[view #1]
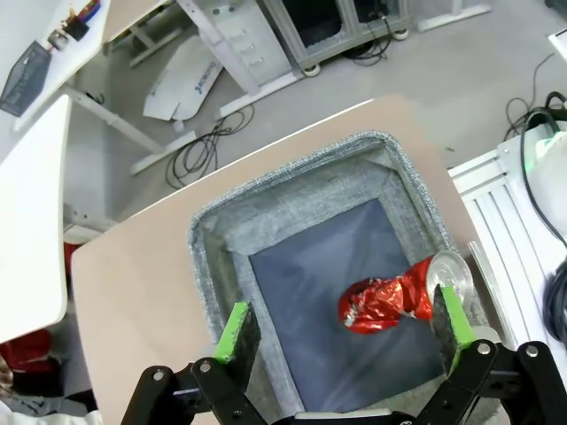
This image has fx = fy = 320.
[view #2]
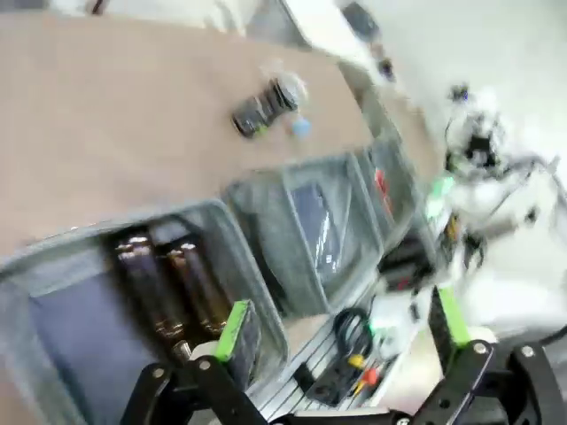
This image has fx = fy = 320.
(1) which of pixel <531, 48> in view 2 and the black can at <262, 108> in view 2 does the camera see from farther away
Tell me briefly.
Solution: It would be pixel <531, 48> in view 2.
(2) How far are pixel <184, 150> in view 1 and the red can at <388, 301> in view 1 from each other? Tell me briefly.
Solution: I get 1.450 m.
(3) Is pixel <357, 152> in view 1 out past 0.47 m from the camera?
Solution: No
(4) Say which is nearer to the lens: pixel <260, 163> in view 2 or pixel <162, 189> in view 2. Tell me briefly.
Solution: Going with pixel <162, 189> in view 2.
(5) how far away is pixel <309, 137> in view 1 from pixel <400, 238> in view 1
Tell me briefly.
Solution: Around 0.164 m, point to point.
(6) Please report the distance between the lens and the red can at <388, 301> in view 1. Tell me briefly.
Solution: Around 0.262 m.
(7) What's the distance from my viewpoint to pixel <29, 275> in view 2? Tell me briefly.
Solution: Close to 0.230 m.
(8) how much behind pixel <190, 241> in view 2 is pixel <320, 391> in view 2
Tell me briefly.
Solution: Just about 0.262 m.
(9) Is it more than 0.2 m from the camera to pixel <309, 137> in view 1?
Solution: Yes
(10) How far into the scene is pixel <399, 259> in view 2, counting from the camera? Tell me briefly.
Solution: Estimated at 2.124 m.
